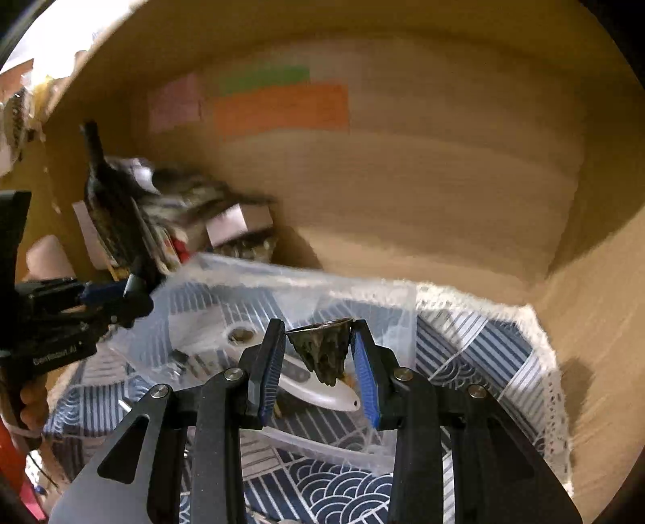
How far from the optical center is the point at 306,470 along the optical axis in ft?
0.50

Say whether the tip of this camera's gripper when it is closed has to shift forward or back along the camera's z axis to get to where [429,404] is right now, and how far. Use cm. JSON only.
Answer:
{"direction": "back", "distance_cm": 6.9}

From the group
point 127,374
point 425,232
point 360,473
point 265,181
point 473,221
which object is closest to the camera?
point 360,473

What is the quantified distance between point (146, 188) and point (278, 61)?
0.832ft

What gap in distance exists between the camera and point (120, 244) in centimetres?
27.5

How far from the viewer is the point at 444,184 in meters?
0.26

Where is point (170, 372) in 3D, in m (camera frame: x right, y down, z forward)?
(-0.163, 0.119, 0.224)

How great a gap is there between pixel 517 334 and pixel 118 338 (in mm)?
530

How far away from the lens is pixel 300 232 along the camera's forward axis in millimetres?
375

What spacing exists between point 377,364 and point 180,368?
0.787 ft

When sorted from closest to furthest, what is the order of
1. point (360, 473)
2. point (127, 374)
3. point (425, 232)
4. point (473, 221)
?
point (360, 473)
point (127, 374)
point (473, 221)
point (425, 232)

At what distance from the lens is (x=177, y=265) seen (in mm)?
349

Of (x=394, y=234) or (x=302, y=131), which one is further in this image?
(x=394, y=234)

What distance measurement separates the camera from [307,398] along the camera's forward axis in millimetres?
184

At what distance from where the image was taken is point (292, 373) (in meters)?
0.20

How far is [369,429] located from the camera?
0.18m

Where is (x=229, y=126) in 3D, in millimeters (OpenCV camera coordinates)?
(-129, -208, 312)

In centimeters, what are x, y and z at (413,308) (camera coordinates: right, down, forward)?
(8.5, 3.7, 20.5)

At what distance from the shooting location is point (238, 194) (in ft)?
1.23

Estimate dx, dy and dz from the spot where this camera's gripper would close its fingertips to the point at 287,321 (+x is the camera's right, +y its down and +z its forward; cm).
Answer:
(-3.6, 2.9, 16.3)

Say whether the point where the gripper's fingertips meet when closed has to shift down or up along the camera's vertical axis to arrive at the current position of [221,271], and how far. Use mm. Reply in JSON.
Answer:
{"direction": "up", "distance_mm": 31}

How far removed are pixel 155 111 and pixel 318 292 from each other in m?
0.45

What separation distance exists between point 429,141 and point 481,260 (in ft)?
0.57

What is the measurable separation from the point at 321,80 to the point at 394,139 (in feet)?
0.38

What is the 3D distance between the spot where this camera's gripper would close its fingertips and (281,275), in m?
0.17

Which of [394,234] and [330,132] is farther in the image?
[394,234]
